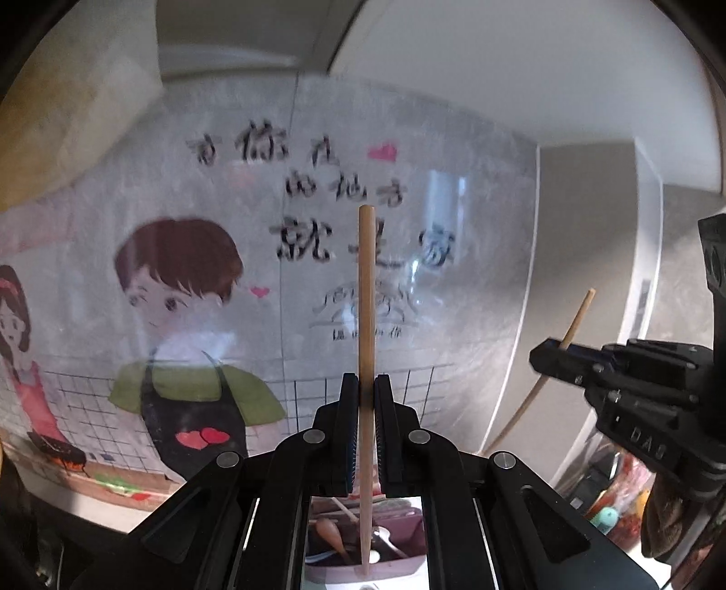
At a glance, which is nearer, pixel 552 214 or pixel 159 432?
pixel 159 432

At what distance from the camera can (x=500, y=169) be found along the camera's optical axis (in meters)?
0.347

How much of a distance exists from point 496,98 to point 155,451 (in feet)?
2.289

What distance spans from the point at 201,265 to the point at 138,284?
88 mm

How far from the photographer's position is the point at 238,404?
1.068 feet

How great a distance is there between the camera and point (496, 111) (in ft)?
0.928

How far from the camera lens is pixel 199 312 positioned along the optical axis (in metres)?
0.280

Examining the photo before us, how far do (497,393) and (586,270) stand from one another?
29.0 centimetres

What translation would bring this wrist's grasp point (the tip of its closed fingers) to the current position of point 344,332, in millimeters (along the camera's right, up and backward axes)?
(-23, 3, -214)

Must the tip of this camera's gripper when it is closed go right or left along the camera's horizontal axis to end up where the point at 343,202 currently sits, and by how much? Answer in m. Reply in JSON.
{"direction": "left", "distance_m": 0.022}

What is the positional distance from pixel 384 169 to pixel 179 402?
39.4 centimetres

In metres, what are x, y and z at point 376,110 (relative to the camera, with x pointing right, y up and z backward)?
(0.015, 0.235, -0.273)

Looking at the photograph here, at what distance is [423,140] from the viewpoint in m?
0.301

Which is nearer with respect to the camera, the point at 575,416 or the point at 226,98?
the point at 226,98

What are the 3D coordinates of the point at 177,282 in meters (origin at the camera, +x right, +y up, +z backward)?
(-0.208, 0.028, -0.262)

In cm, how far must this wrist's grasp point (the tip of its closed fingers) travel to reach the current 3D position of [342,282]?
20.5

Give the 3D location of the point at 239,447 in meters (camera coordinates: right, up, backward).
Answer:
(-0.182, -0.206, -0.344)

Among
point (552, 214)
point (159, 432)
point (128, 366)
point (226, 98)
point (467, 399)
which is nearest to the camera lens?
point (226, 98)

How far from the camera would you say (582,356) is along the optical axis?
0.115m

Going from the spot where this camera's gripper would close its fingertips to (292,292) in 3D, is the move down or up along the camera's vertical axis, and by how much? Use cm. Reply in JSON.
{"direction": "up", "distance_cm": 5.1}

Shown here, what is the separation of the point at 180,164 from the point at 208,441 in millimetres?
365

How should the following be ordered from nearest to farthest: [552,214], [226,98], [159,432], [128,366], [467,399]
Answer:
[226,98], [128,366], [159,432], [552,214], [467,399]

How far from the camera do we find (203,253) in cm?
26.4

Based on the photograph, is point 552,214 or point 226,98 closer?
point 226,98

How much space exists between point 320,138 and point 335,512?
50.7 cm

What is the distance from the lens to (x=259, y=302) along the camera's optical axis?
11.79 inches

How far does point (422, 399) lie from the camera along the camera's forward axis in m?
0.419
